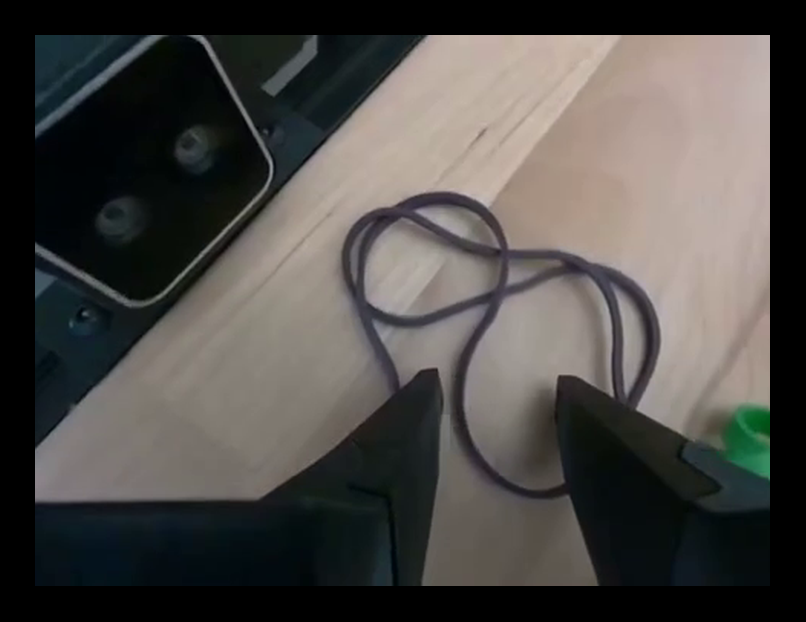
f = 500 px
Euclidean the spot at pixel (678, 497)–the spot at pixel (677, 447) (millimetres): 15
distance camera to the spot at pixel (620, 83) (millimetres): 117
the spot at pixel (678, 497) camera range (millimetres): 57
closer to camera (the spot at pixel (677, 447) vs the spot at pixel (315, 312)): spot at pixel (677, 447)
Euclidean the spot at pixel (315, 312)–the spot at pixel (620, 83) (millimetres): 92
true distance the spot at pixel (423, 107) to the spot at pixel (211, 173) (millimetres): 50
